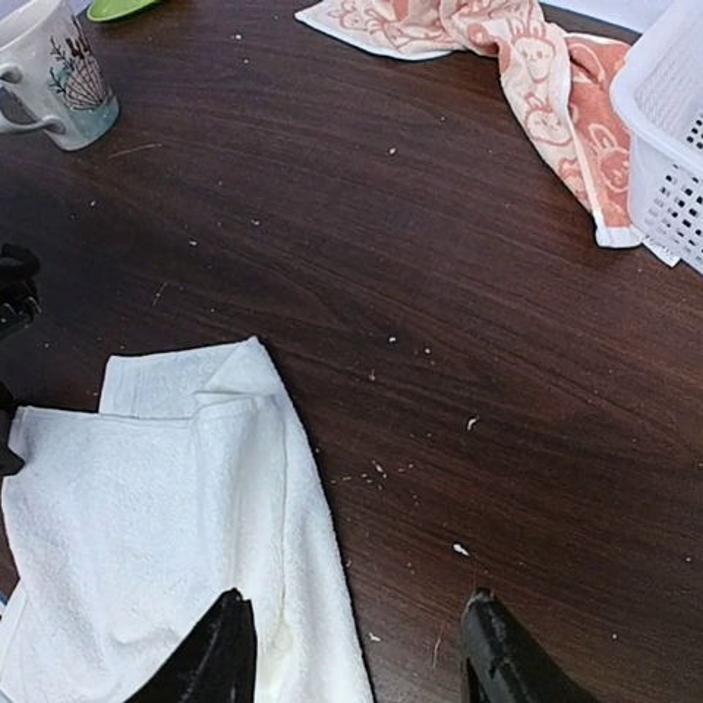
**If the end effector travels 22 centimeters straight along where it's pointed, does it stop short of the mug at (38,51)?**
yes

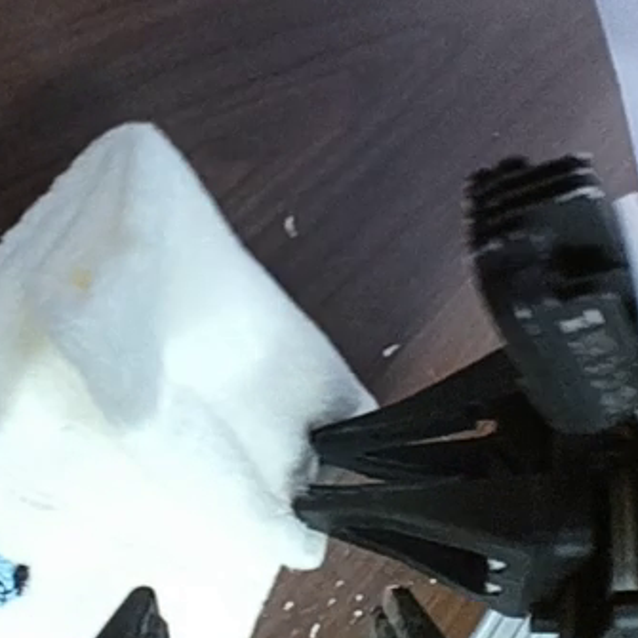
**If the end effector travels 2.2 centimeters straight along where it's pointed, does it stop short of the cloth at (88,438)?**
yes

